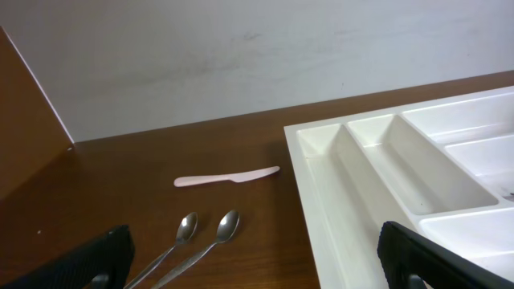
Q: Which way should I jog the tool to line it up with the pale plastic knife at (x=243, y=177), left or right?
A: Left
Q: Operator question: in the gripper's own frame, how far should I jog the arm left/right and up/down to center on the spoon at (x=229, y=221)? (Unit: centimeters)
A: Left 3.4 cm / down 15.0 cm
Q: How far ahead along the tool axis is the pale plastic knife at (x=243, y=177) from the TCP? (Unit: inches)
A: 10.9 in
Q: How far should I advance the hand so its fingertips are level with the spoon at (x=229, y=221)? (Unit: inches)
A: 6.7 in
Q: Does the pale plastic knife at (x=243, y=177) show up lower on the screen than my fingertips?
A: No
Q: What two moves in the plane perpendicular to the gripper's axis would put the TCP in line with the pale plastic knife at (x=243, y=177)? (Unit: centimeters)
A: Left 2.2 cm / down 15.4 cm
